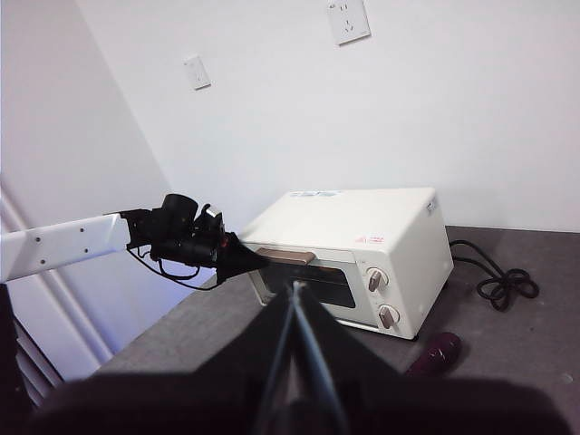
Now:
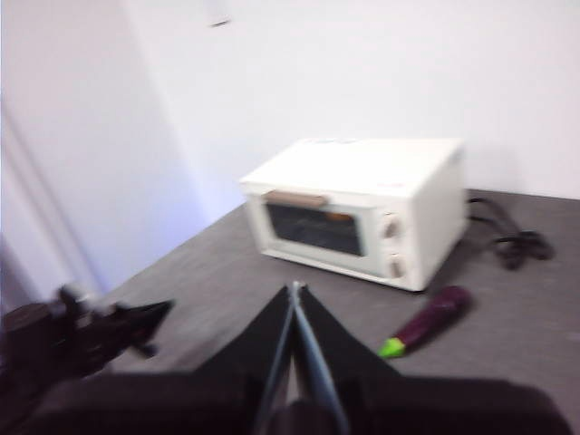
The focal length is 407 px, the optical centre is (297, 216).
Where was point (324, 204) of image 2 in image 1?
[312, 259]
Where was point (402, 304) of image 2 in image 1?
[396, 354]
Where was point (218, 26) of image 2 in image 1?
[202, 89]
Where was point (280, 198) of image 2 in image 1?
[269, 255]
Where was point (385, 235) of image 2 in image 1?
[371, 287]
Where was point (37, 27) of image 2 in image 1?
[33, 101]
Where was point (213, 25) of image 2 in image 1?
[197, 89]
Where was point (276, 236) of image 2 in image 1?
[270, 291]
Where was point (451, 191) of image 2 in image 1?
[432, 236]
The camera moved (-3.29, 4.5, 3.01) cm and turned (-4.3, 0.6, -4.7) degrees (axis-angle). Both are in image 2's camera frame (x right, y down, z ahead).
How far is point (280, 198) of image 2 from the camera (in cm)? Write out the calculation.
Match in image 1: (269, 255)
Lens distortion: small
Without the rotation = (269, 255) rotated by (4.3, -0.6, 4.7) degrees = (263, 222)
Disparity in y = 222 - 198 = 24 px
Pixels from centre = 222 - 216 = 6 px
Depth = (focal length · move down - pixels from centre · move ahead) / disparity = (407 · 4.5 - 6 · 3.01) / 24 = (1831.5 - 18.06) / 24 = 1813.44 / 24 = 75.6 cm
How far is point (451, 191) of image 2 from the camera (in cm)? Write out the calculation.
Match in image 1: (432, 236)
Lens distortion: small
Without the rotation = (432, 236) rotated by (4.3, -0.6, 4.7) degrees = (426, 216)
Disparity in x = 426 - 451 = -25 px
Pixels from centre = 426 - 297 = 129 px
Depth = (focal length · move right - pixels from centre · move ahead) / disparity = (407 · (-3.29) - 129 · 3.01) / (-25) = (-1339.03 - 388.29) / (-25) = -1727.32 / (-25) = 69.1 cm
